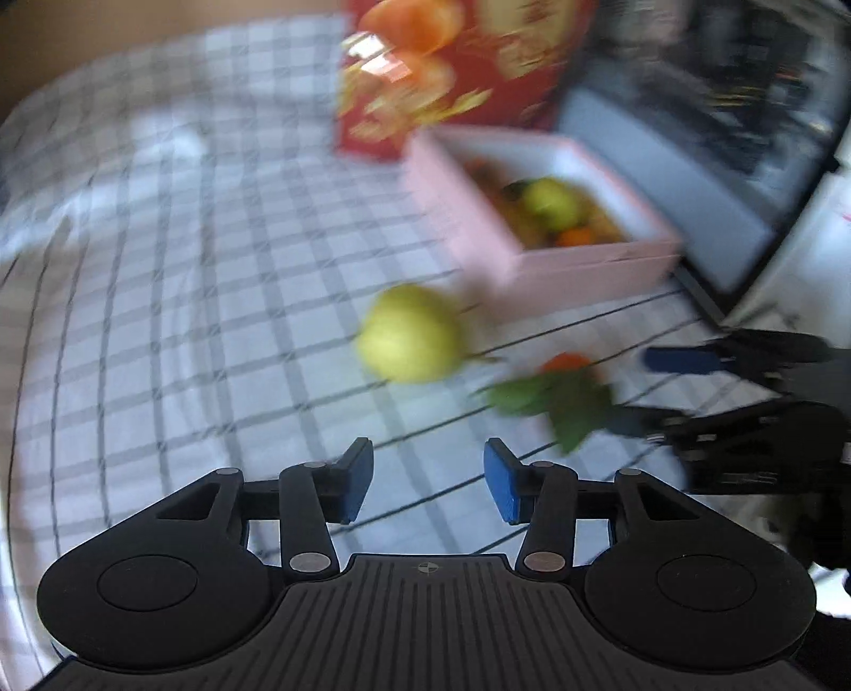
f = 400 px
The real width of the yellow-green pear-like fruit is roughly 6.4 cm.
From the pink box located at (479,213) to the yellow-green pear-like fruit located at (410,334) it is 11.8 cm.
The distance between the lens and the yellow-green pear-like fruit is 21.2 cm.
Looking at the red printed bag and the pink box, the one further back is the red printed bag.
